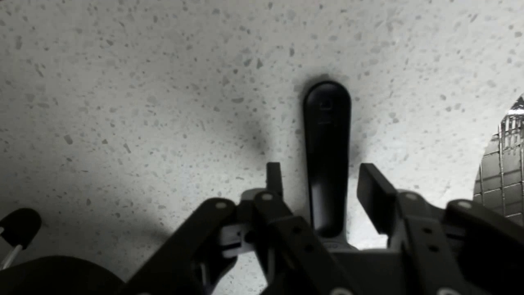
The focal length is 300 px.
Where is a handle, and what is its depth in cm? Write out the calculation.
Position in the image: (327, 151)
Endpoints: (327, 80), (327, 238)
Span in pixels = 238 - 80 = 158 px
Physical span ≈ 8.7 cm
Depth = focal length * physical span / span in pixels = 300 * 8.7 / 158 = 16.5 cm
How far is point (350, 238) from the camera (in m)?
0.193
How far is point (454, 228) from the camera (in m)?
0.115
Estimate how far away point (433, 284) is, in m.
0.072
